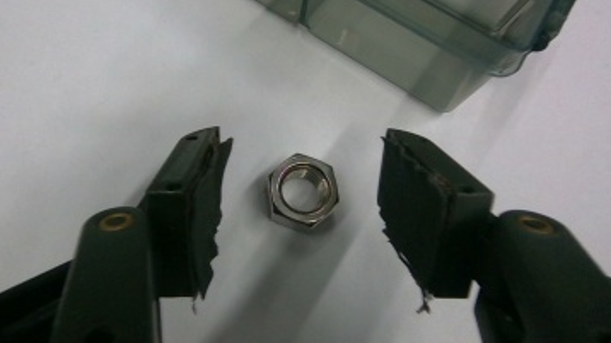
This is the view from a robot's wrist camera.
Operator: Teleop here, how wide is the hex nut at 301,166 so I can set the jaws?
Robot: 2.0 cm
Operator: Estimate the distance between the camera and the hex nut at 301,166.
Robot: 11.4 cm
